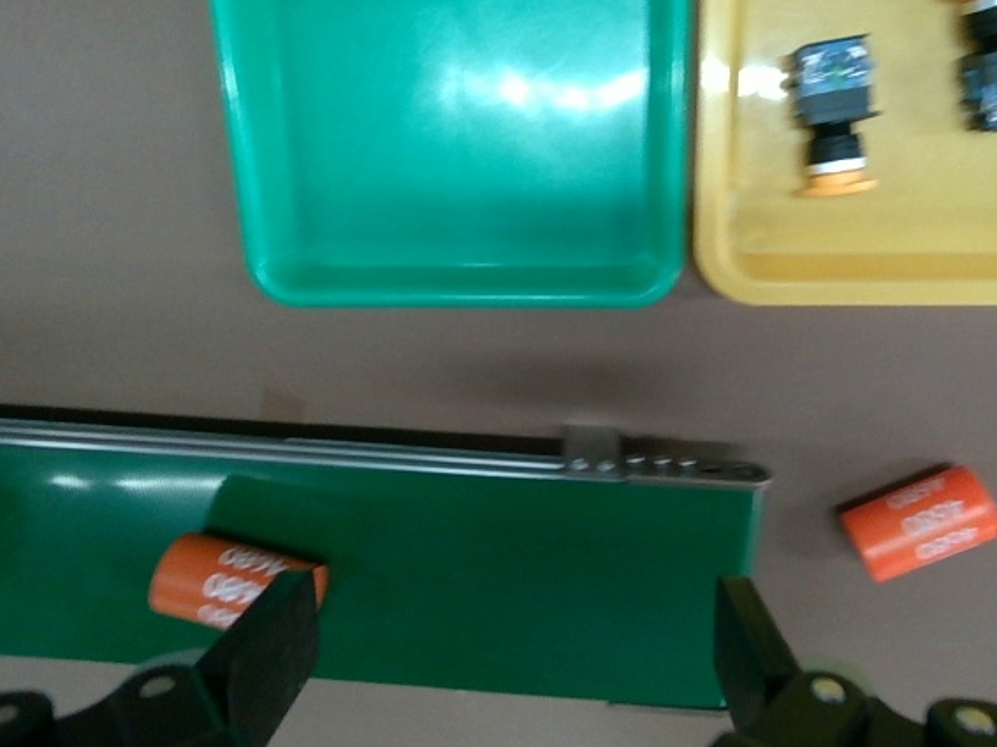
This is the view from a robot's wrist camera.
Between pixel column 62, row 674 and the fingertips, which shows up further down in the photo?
In the photo, pixel column 62, row 674 appears further down.

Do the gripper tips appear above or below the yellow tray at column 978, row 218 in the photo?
In the photo, the gripper tips are below the yellow tray at column 978, row 218.

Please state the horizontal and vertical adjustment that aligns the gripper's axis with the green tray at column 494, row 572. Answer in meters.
You'd move 0.029 meters left and 0.098 meters down.

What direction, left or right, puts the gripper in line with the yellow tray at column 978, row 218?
Right, that's it.

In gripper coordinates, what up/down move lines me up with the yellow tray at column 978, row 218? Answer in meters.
You'd move 0.106 meters up.

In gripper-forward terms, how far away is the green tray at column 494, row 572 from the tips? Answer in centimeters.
22.1 centimeters or so.

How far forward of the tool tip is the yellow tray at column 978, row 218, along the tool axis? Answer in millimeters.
The yellow tray at column 978, row 218 is 238 millimeters ahead.

